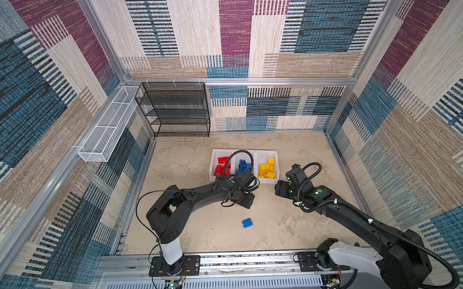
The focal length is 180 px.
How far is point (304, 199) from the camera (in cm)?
60.0
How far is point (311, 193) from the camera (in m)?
0.598
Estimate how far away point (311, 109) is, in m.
1.145
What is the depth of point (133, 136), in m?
1.043
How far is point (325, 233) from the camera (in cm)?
82.8
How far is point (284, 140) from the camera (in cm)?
118.3
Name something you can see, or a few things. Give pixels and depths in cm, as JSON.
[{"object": "blue brick", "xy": [247, 223], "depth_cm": 85.2}, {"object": "black wire shelf rack", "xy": [172, 109], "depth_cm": 111.8}]
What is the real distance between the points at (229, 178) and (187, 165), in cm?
47.6
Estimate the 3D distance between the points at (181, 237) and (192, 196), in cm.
42.6
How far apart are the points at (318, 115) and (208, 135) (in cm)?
71.7
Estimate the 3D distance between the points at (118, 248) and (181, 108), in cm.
78.2
